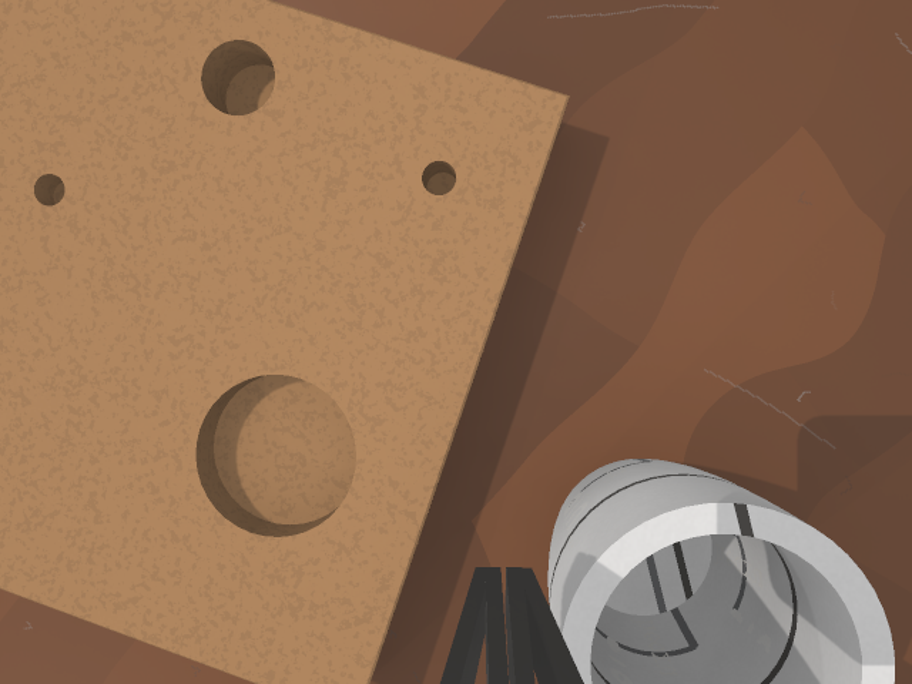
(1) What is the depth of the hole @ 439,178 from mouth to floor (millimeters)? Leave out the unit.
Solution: 10
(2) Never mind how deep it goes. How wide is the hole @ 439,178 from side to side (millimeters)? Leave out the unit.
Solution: 7
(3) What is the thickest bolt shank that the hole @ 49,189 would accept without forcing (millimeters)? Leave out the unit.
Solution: 7
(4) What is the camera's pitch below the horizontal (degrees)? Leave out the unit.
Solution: 87
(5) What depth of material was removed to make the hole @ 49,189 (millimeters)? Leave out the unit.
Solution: 6
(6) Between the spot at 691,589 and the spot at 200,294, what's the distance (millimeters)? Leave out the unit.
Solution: 124
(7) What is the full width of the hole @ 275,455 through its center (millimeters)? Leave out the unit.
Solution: 34
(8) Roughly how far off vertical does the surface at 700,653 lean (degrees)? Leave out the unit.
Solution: 6
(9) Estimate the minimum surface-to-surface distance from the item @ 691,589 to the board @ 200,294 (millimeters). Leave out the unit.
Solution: 26
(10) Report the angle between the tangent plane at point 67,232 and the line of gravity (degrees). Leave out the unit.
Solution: 90
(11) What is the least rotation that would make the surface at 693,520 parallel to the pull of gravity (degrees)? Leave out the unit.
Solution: 90
